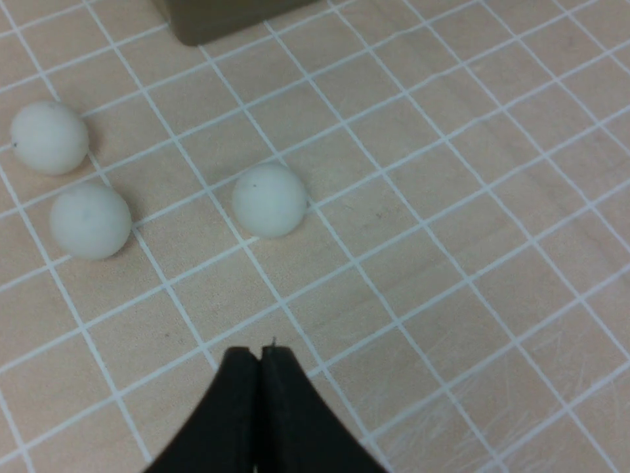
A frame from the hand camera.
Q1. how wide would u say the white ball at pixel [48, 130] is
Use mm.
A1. 38 millimeters.

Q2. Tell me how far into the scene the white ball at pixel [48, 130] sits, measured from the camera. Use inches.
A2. 11.9 inches.

